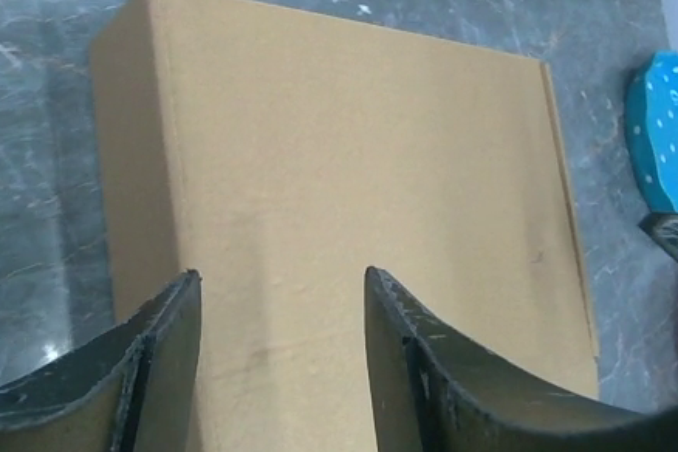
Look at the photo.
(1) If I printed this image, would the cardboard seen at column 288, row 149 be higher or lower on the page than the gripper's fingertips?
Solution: Higher
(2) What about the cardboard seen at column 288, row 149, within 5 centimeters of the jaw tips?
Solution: No
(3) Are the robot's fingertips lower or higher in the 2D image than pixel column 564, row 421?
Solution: Higher
